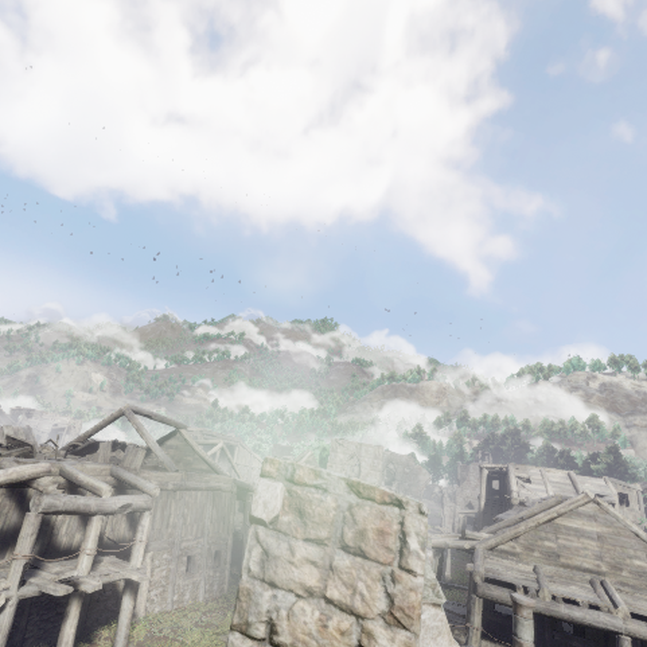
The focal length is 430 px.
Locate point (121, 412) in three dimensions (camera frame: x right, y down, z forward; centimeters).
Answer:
(-1142, 512, 2325)

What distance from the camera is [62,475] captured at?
46.9ft

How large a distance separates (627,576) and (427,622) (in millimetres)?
19979

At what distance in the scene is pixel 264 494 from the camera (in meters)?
3.35

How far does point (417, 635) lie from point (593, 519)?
20.0m

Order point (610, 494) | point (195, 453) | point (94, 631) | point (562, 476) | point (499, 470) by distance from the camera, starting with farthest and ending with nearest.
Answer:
1. point (499, 470)
2. point (562, 476)
3. point (610, 494)
4. point (195, 453)
5. point (94, 631)

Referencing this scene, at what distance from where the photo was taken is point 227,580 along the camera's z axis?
23.4m

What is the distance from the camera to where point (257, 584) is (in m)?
3.15

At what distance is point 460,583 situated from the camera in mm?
40860

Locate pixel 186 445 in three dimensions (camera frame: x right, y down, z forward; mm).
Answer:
(-8810, 7907, 26593)

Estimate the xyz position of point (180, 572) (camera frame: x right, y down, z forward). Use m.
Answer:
(-6.84, 11.90, 19.87)

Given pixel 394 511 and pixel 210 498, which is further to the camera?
pixel 210 498

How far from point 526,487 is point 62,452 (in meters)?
33.5

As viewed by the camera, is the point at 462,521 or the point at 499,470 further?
the point at 462,521

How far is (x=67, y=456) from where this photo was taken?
76.2ft

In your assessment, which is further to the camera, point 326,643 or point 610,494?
point 610,494

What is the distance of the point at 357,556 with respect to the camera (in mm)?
3060

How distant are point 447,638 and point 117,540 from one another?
689 inches

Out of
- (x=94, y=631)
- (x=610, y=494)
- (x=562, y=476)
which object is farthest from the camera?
(x=562, y=476)

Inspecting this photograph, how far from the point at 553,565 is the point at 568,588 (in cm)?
178

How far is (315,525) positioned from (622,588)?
66.7 ft

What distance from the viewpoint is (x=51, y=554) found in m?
13.9

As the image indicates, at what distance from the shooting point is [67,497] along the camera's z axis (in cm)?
1240
